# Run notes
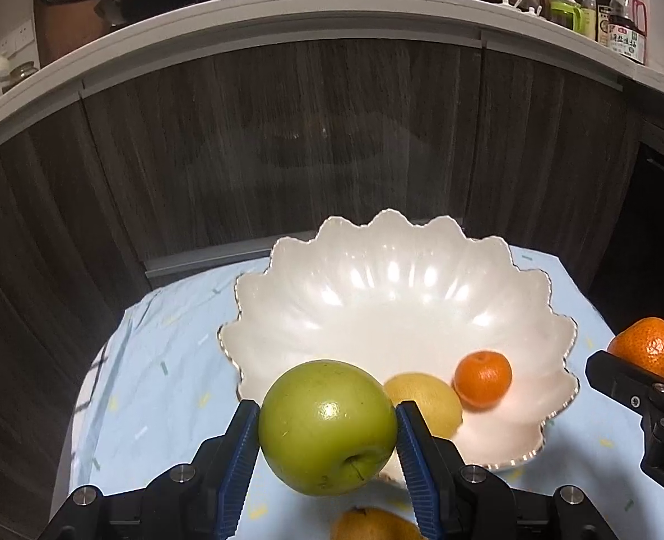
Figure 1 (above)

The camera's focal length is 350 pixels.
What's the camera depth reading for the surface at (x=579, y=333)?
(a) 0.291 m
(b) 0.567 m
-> (a)
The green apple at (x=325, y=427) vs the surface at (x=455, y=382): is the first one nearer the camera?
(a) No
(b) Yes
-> (b)
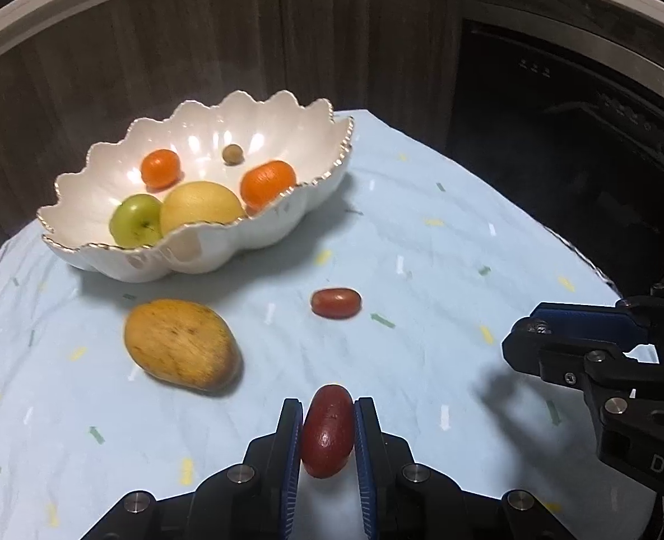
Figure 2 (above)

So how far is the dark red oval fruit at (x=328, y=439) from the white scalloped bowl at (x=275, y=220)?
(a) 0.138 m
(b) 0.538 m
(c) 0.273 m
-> (a)
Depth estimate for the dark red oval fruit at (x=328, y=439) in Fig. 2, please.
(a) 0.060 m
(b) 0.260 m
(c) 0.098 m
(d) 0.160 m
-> (c)
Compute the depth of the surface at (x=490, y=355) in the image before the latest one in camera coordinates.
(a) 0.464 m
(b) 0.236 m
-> (b)
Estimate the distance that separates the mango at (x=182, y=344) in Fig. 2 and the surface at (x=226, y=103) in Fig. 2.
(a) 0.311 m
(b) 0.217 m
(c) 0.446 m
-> (a)
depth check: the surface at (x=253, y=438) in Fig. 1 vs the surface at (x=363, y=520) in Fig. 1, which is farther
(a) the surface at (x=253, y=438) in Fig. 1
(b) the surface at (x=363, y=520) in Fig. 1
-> (b)
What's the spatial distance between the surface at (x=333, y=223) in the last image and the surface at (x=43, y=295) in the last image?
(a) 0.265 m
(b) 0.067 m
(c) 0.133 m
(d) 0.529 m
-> (a)
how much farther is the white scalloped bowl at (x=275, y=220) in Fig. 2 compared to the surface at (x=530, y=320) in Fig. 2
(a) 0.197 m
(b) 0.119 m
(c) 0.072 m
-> (c)
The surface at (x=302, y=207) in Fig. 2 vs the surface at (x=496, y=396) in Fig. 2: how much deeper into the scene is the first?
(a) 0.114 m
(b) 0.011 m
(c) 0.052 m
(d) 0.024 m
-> (c)
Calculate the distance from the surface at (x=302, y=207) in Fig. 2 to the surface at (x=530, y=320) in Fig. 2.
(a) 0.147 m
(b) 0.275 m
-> (a)
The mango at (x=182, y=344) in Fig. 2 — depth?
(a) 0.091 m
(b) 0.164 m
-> (b)
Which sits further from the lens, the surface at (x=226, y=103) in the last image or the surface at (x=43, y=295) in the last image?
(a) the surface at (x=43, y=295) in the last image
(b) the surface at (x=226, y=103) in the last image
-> (b)
